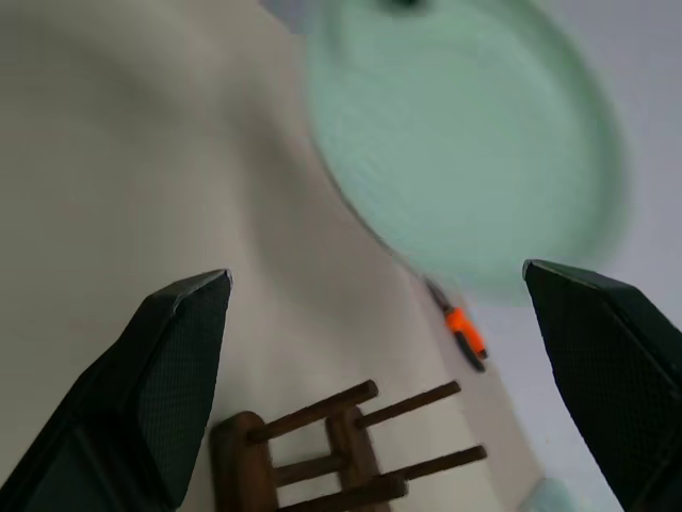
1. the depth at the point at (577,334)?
About 0.080 m.
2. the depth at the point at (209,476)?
About 0.201 m.
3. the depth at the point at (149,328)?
About 0.068 m.
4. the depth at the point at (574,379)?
About 0.081 m.
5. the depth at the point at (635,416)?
About 0.064 m.
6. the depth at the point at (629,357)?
About 0.065 m.
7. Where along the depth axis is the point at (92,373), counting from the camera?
About 0.061 m.
